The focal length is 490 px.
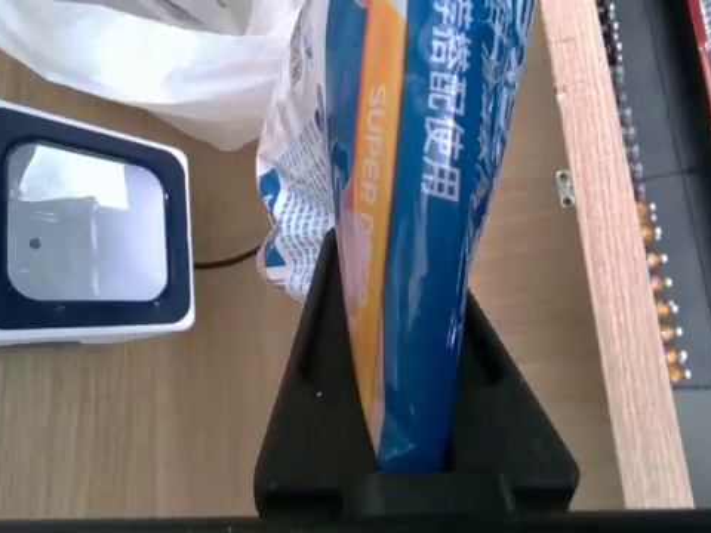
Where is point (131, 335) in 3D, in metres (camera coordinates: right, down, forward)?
(-0.101, 0.031, 0.211)

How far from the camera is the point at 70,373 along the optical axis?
239mm

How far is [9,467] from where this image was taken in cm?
21.1

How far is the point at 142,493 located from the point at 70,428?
0.061 meters

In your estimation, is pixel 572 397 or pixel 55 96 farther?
pixel 572 397

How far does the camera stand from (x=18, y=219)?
173 mm

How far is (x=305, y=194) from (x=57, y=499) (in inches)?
8.30

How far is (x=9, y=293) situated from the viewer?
0.550ft

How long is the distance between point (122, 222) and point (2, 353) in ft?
0.279

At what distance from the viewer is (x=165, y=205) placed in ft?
0.734

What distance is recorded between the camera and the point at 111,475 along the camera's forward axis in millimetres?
252

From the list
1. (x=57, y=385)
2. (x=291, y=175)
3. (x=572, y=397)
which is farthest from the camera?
(x=572, y=397)

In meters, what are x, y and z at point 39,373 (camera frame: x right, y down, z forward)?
(-0.154, 0.052, 0.226)

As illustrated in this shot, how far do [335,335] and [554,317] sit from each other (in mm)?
283

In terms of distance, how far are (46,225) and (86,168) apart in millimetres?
31

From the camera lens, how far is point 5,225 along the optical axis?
169 mm

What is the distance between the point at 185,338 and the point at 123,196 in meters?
0.123

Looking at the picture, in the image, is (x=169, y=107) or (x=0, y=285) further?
(x=169, y=107)

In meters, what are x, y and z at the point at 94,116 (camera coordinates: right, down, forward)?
(-0.148, -0.085, 0.263)

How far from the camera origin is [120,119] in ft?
0.909

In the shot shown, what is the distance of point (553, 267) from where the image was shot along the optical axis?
333 millimetres

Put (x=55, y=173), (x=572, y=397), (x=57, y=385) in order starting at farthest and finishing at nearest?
(x=572, y=397) > (x=57, y=385) > (x=55, y=173)

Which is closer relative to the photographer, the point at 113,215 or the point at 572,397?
the point at 113,215
